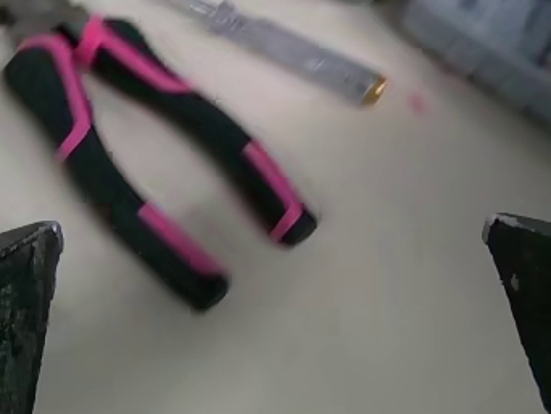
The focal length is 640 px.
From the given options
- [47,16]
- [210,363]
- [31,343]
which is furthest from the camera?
[47,16]

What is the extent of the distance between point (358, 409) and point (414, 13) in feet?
0.55

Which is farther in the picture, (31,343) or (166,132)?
(166,132)

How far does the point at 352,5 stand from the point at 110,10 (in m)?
0.11

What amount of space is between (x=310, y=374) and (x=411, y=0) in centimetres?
16.8

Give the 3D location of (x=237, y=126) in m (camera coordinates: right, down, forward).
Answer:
(-0.012, -0.025, 0.194)

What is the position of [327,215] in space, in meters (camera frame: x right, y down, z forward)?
(0.016, 0.002, 0.206)

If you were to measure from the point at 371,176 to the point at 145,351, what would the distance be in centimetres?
10.2

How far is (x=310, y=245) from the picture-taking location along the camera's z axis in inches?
7.76

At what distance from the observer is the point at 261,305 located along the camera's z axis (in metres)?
0.18

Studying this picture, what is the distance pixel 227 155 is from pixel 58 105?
5.2cm

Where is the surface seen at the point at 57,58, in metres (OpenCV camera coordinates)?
(-0.065, -0.044, 0.182)

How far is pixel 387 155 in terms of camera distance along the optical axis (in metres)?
0.23

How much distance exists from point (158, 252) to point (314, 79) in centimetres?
10.7

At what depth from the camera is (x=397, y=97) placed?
252 mm

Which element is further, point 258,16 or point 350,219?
point 258,16

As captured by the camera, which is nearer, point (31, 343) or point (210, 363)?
point (31, 343)

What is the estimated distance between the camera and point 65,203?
175 mm

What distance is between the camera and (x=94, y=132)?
0.18m

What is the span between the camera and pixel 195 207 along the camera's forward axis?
191mm

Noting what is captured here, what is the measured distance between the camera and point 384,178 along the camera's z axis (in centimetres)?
22.4

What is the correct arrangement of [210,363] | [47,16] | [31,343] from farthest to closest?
[47,16] > [210,363] > [31,343]

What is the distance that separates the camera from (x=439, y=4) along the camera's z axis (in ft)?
0.88
